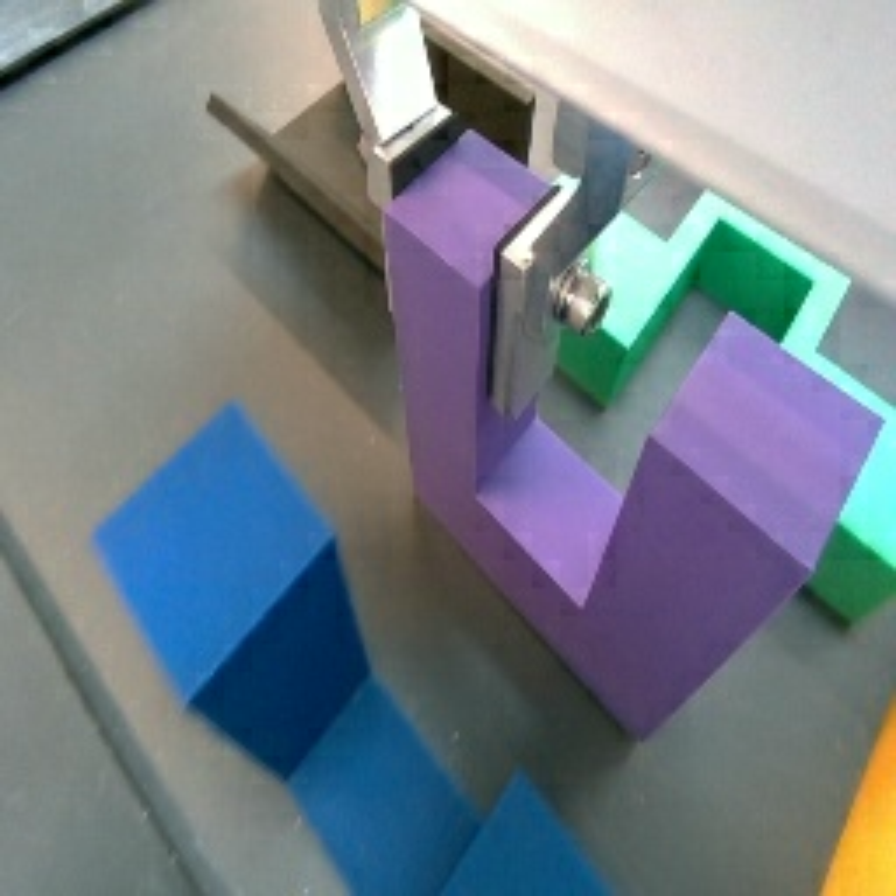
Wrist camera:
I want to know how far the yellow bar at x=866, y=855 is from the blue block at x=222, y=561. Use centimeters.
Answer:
Looks like 17.9 centimeters.
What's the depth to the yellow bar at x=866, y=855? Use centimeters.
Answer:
14.9 centimeters.
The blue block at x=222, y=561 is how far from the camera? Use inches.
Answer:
I'd estimate 3.6 inches.
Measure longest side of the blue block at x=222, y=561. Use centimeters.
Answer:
About 6.5 centimeters.
